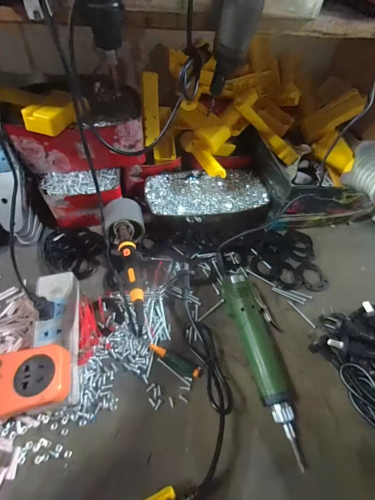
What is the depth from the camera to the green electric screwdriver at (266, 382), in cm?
34.0
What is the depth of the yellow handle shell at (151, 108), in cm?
41.6
